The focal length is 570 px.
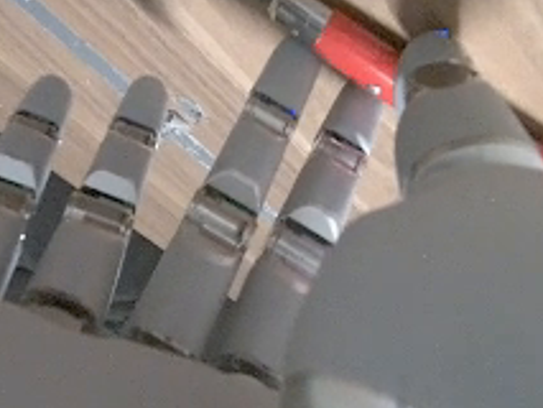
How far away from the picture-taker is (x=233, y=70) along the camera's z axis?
200mm

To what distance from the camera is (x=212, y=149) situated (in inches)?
10.92

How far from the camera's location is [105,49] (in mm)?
231

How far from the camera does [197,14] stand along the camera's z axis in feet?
0.59

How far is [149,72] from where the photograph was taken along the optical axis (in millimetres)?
231

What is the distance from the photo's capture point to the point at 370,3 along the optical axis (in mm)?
142

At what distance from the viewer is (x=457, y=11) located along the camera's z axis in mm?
133

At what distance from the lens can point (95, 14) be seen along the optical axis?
0.21 meters

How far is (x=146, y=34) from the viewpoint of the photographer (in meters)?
0.21
